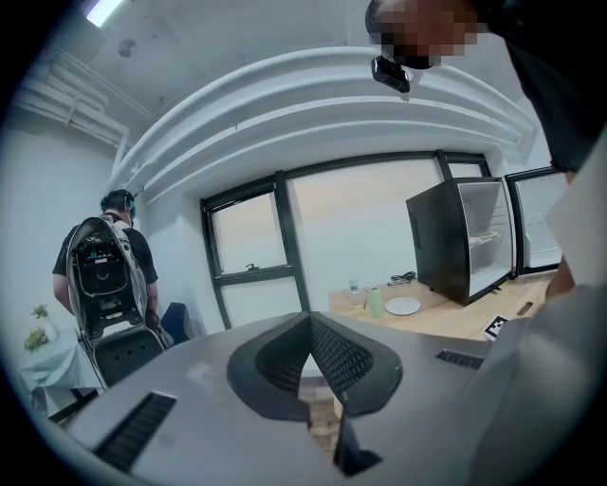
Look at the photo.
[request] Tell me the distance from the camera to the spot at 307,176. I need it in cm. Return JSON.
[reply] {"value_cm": 123.7}
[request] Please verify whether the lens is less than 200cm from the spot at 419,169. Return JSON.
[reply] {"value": true}
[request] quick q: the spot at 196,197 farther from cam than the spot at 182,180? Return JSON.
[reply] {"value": true}
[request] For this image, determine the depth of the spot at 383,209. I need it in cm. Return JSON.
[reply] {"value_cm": 115.1}
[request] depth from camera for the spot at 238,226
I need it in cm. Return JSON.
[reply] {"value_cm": 130.2}
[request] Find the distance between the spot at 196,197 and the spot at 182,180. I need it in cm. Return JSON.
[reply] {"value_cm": 24.1}
